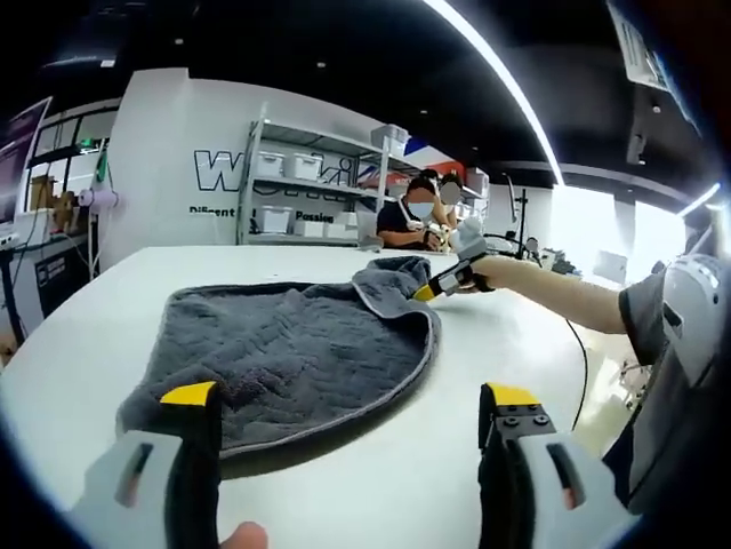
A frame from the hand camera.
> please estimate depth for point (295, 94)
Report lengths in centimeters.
It's roughly 263.4 centimeters from the lens.
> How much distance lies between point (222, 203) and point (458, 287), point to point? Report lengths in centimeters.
I get 295.0 centimeters.
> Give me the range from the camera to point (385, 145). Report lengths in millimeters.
3208 millimeters, roughly.
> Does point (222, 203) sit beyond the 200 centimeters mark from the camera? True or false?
True
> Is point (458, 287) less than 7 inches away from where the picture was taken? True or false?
False
